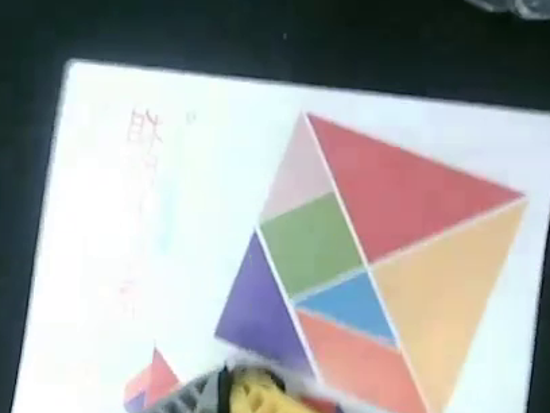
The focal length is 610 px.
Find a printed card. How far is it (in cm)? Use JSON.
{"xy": [111, 244], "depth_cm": 15.4}
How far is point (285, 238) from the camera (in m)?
0.146
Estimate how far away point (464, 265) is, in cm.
14.1
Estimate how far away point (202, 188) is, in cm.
15.0
